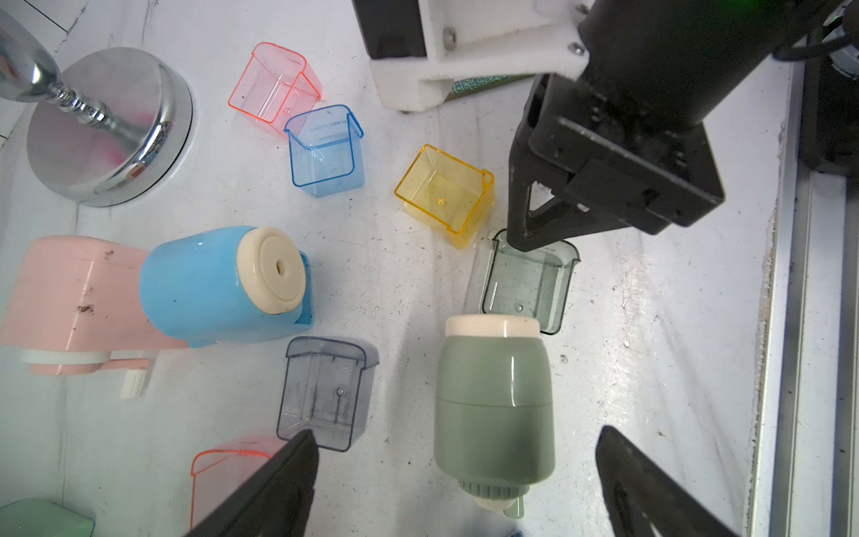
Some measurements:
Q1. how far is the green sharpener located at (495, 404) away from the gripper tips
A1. 3.7 centimetres.

